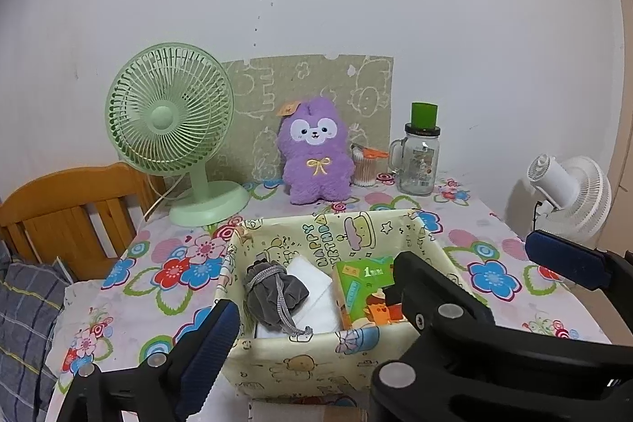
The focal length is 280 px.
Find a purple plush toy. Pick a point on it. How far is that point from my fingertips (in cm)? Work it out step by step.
Where the fingertips would meet: pixel (337, 299), depth ≈ 13.1 cm
Purple plush toy: pixel (311, 136), depth ≈ 51.2 cm
Forward = object depth - fingertip depth = 51.2 - 13.1 = 38.1 cm
Right of the fingertips ≈ -5.0 cm
Down from the fingertips ≈ -20.8 cm
Total distance = √(forward² + right² + down²) = √(38.1² + (-5.0)² + (-20.8)²) = 43.7 cm
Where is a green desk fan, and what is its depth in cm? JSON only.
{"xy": [171, 99], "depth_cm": 31.6}
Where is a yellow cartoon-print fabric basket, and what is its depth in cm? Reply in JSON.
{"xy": [321, 362], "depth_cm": 17.2}
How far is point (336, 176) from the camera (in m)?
0.521
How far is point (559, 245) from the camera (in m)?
0.114
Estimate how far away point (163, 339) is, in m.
0.258
